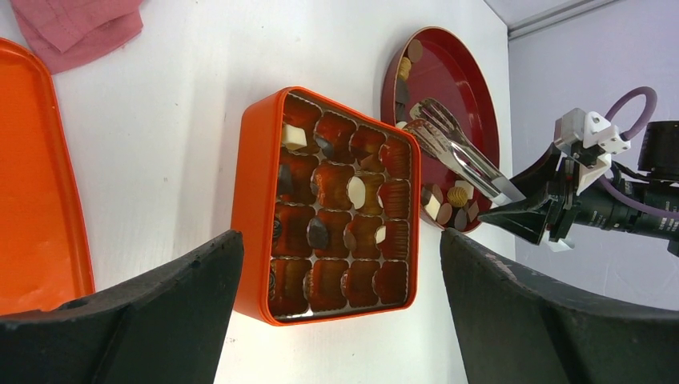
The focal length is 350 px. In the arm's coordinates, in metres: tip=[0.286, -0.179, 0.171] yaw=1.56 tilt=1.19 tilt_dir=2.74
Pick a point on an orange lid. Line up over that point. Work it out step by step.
Orange lid: at (46, 268)
Where the gripper would land: (197, 241)
Error right in the picture ~ -0.088 m
Error up in the picture ~ -0.016 m
Picture right, in the arm's axes = (cos(yaw), sin(yaw)) = (cos(1.56), sin(1.56)) = (0.011, 1.000)
Picture up, in the arm's axes = (-sin(yaw), cos(yaw)) = (-1.000, 0.011)
Move = error right * picture right + error up * picture up = -0.088 * (0.011, 1.000) + (-0.016) * (-1.000, 0.011) = (0.015, -0.088) m
Target = tip + move = (0.286, -0.179) + (0.015, -0.088) = (0.301, -0.267) m
Length of the move = sqrt(0.015**2 + (-0.088)**2) = 0.089 m
Already lined up (within 0.02 m)? 0.089 >= 0.02, so no
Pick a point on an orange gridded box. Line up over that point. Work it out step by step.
Orange gridded box: at (331, 186)
Where the gripper would land: (197, 241)
Error right in the picture ~ 0.114 m
Error up in the picture ~ 0.052 m
Picture right, in the arm's axes = (cos(yaw), sin(yaw)) = (cos(1.56), sin(1.56)) = (0.011, 1.000)
Picture up, in the arm's axes = (-sin(yaw), cos(yaw)) = (-1.000, 0.011)
Move = error right * picture right + error up * picture up = 0.114 * (0.011, 1.000) + 0.052 * (-1.000, 0.011) = (-0.051, 0.115) m
Target = tip + move = (0.286, -0.179) + (-0.051, 0.115) = (0.235, -0.064) m
Length of the move = sqrt((-0.051)**2 + 0.115**2) = 0.126 m
Already lined up (within 0.02 m)? 0.126 >= 0.02, so no
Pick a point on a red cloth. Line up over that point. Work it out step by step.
Red cloth: at (74, 30)
Where the gripper would land: (197, 241)
Error right in the picture ~ -0.088 m
Error up in the picture ~ 0.128 m
Picture right, in the arm's axes = (cos(yaw), sin(yaw)) = (cos(1.56), sin(1.56)) = (0.011, 1.000)
Picture up, in the arm's axes = (-sin(yaw), cos(yaw)) = (-1.000, 0.011)
Move = error right * picture right + error up * picture up = -0.088 * (0.011, 1.000) + 0.128 * (-1.000, 0.011) = (-0.129, -0.087) m
Target = tip + move = (0.286, -0.179) + (-0.129, -0.087) = (0.157, -0.266) m
Length of the move = sqrt((-0.129)**2 + (-0.087)**2) = 0.156 m
Already lined up (within 0.02 m)? 0.156 >= 0.02, so no
